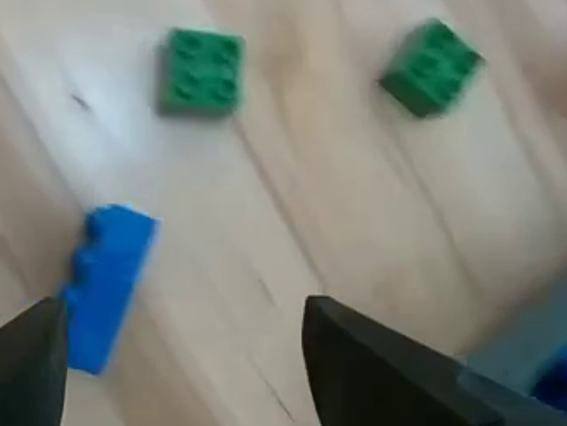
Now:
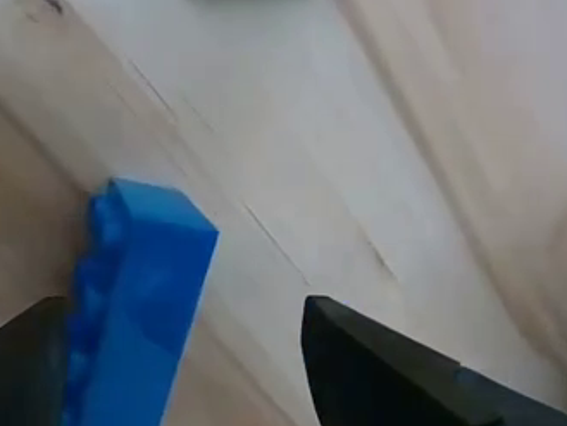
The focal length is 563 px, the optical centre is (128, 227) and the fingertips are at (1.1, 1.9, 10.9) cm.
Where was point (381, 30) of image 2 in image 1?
[262, 152]
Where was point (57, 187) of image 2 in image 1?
[70, 206]
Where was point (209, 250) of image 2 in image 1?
[152, 233]
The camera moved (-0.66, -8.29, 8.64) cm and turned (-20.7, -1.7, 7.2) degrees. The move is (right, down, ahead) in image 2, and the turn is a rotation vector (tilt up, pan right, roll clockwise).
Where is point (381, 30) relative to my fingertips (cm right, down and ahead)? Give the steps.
In image 1: (262, 152)
Lens distortion: small
Corrected for the turn = (262, 152) rotated by (20.7, 1.7, -7.2) degrees = (273, -98)
Shift in y = -98 - 30 = -128 px
Pixels from centre = -98 - 227 = -325 px
Depth = (focal length * move down - pixels from centre * move ahead) / shift = (563 * (-8.29) - (-325) * 8.64) / (-128) = (-4667.27 - (-2808)) / (-128) = -1859.27 / (-128) = 14.5 cm
Right of the camera = (x - centre x) * depth / focal length = (381 - 128) * 14.5 / 563 = 6.5 cm
Down from the camera = (y - centre y) * depth / focal length = (30 - 227) * 14.5 / 563 = -5.1 cm
From the fingertips = (right, down, depth) - fingertips = (6.5, -5.1, 14.5) - (1.1, 1.9, 10.9) = (5.4, -7.0, 3.6) cm
Between the fingers? no
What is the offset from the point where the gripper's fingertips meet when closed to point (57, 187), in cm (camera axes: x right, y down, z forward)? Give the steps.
In image 1: (70, 206)
Lens distortion: small
Corrected for the turn = (70, 206) rotated by (20.7, 1.7, -7.2) degrees = (67, -2)
Shift in y = -2 - 187 = -189 px
Pixels from centre = -2 - 227 = -229 px
Depth = (focal length * move down - pixels from centre * move ahead) / shift = (563 * (-8.29) - (-229) * 8.64) / (-189) = (-4667.27 - (-1978.56)) / (-189) = -2688.71 / (-189) = 14.2 cm
Right of the camera = (x - centre x) * depth / focal length = (57 - 128) * 14.2 / 563 = -1.8 cm
Down from the camera = (y - centre y) * depth / focal length = (187 - 227) * 14.2 / 563 = -1.0 cm
From the fingertips = (right, down, depth) - fingertips = (-1.8, -1.0, 14.2) - (1.1, 1.9, 10.9) = (-2.9, -2.9, 3.3) cm
Between the fingers? no
